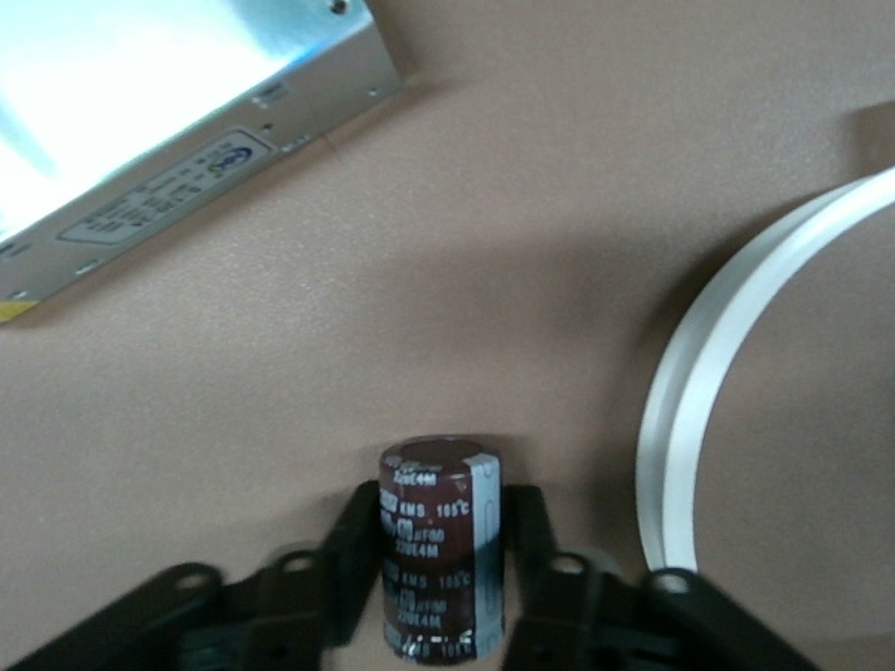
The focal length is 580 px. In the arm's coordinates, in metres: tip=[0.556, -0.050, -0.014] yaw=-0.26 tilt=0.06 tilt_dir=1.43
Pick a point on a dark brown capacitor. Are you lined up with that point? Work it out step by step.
Dark brown capacitor: pixel (434, 546)
Going straight down, the gripper lands at: (446, 539)
Error right in the image ≈ 0.000 m
Error up in the image ≈ 0.012 m
Image right, in the arm's axes = (cos(yaw), sin(yaw)) = (cos(-0.26), sin(-0.26)) = (0.966, -0.257)
Image up, in the arm's axes = (-sin(yaw), cos(yaw)) = (0.257, 0.966)
Move = error right × image right + error up × image up = 0.000 × (0.966, -0.257) + 0.012 × (0.257, 0.966) = (0.003, 0.012) m
Goal = tip + move = (0.556, -0.050) + (0.003, 0.012) = (0.559, -0.038) m
Distance to move = √(0.003² + 0.012²) = 0.012 m
Lined up (within 0.02 m)? 0.012 < 0.02, so yes
